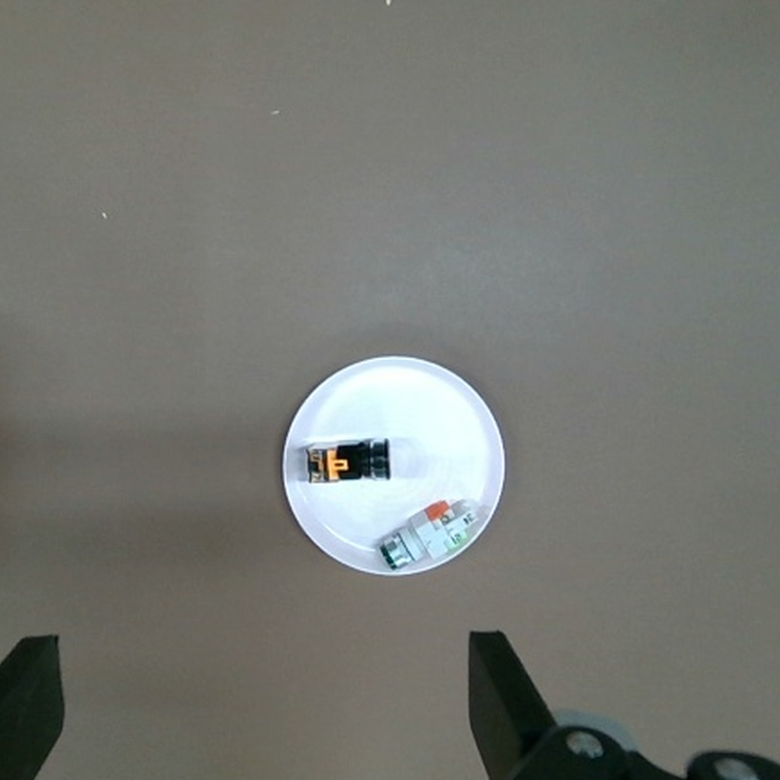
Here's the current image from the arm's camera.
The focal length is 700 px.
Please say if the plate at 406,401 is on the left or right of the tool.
right
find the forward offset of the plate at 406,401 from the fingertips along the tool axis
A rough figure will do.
About 43 centimetres along the axis.
